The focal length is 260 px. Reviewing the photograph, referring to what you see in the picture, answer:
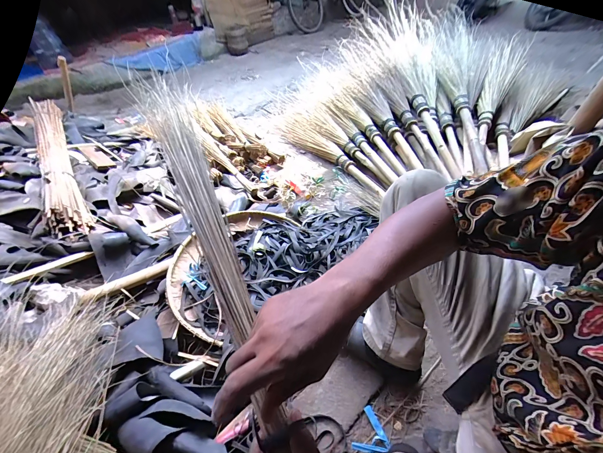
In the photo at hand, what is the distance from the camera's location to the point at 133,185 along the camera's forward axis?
113.9 cm

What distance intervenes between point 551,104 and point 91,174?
8.455 feet

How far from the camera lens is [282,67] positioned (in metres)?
2.232

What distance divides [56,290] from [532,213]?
1.175 meters

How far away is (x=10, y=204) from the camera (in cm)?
94.8

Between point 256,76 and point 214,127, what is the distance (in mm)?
840

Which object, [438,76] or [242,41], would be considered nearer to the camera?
[438,76]

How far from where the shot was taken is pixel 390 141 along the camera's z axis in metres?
1.275

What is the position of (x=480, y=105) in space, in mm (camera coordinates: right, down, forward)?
(898, -606, 1306)

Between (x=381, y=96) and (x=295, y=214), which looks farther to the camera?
(x=381, y=96)

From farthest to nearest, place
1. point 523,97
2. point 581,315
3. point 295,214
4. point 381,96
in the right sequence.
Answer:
point 523,97, point 381,96, point 295,214, point 581,315

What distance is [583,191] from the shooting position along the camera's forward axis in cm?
20.3

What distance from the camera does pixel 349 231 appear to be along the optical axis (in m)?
0.995

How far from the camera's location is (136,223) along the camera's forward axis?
1.001 metres

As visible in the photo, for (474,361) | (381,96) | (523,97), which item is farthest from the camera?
(523,97)

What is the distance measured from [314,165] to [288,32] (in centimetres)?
165.5

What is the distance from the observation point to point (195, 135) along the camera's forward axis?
1.329 meters

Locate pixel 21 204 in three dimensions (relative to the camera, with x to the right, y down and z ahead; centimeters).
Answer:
(-103.5, -8.2, 96.4)

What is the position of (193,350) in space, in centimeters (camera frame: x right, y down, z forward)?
(-31.3, 35.8, 75.5)

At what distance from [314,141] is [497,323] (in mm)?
1273

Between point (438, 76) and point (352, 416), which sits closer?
point (352, 416)

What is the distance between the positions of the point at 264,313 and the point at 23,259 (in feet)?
3.282

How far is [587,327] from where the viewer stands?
20.9cm
